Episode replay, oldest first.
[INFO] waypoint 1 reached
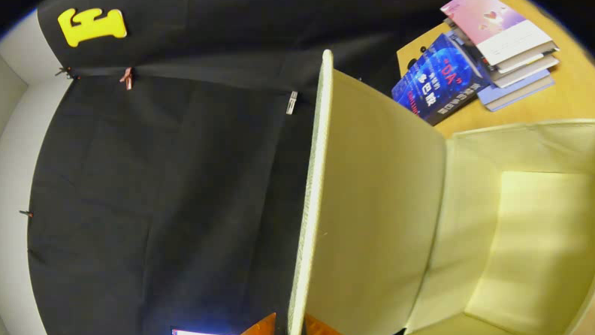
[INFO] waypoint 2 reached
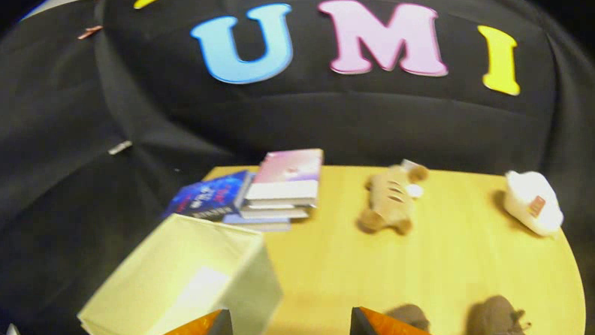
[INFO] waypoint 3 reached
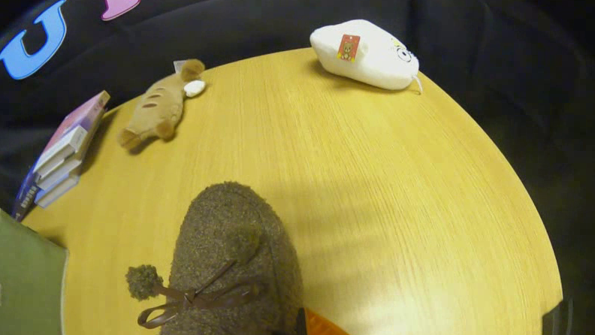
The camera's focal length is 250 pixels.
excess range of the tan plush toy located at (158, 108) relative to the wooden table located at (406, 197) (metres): 0.133
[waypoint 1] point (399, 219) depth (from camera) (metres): 0.200
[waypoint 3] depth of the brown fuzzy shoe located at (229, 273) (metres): 0.112
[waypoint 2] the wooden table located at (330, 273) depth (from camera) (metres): 0.406
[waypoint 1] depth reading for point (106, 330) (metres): 0.516
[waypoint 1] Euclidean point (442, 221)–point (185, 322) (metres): 0.929
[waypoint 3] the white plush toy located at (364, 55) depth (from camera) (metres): 0.323
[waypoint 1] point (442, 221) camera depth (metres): 0.245
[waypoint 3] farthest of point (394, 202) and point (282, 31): point (282, 31)
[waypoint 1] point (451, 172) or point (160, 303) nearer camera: point (451, 172)
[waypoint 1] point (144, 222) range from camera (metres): 0.720
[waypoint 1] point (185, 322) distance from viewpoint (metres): 0.670
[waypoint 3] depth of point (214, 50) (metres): 0.606
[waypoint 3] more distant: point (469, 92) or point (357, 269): point (469, 92)
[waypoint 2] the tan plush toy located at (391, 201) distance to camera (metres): 0.492
